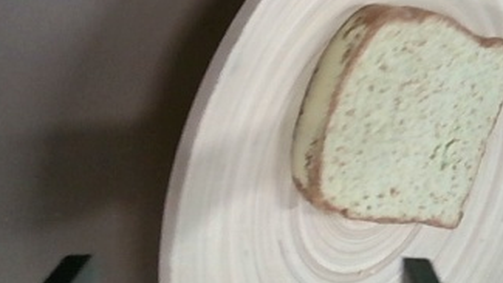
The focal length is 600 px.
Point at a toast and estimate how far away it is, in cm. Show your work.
Pixel: (406, 121)
Endpoints: (360, 220), (437, 15)
Size in the image = sqrt((437 - 360)**2 + (220 - 15)**2) = 219 px
Actual size ~ 10.8 cm
Distance from the camera = focal length * actual size / size in the image = 600 * 10.8 / 219 = 29.6 cm
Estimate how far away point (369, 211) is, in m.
0.30
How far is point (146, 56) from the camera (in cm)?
23.6
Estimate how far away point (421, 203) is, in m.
0.33
